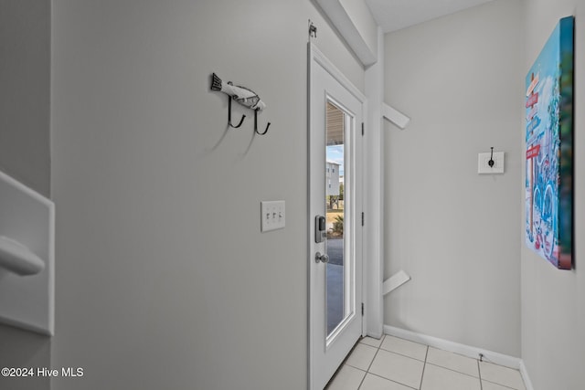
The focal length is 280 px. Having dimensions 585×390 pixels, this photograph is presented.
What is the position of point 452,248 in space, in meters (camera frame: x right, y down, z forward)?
(1.23, 0.42, 2.20)

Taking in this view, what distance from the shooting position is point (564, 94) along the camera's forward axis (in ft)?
3.62

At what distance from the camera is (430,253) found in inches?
89.7

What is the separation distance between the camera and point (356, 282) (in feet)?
7.11

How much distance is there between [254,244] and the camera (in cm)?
111

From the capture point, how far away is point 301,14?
1.40 m

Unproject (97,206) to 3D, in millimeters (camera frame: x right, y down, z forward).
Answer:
(-430, 26, 627)

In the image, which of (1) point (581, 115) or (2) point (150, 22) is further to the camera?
(1) point (581, 115)

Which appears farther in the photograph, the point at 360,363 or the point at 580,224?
the point at 360,363

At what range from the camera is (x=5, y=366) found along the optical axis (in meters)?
0.51

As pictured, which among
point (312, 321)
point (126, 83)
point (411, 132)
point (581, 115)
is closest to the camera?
point (126, 83)

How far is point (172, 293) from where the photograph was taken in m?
0.79

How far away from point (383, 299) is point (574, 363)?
1.46 m

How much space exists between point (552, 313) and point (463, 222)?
92 centimetres

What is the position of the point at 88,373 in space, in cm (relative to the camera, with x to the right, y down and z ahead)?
(-44, 38, 61)

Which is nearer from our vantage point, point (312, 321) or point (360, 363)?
point (312, 321)

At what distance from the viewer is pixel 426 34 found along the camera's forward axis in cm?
229

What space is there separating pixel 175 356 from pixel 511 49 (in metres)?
2.64

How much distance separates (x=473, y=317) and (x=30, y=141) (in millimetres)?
2630

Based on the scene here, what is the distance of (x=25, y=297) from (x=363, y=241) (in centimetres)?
208

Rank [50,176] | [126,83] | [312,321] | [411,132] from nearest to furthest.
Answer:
[50,176]
[126,83]
[312,321]
[411,132]

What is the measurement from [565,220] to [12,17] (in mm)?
1710

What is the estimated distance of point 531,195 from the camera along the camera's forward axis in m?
1.58
